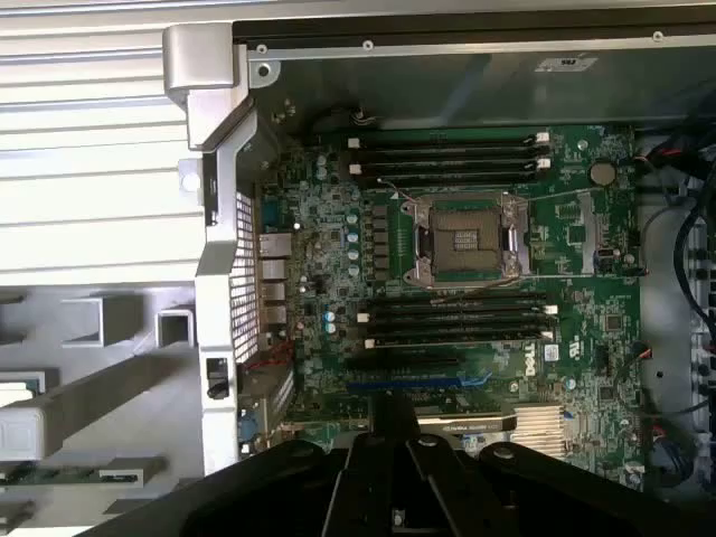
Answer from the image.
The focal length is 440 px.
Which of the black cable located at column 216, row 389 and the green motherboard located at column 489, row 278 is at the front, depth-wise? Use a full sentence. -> Of the two, the black cable located at column 216, row 389 and the green motherboard located at column 489, row 278, the one nearest the camera is the black cable.
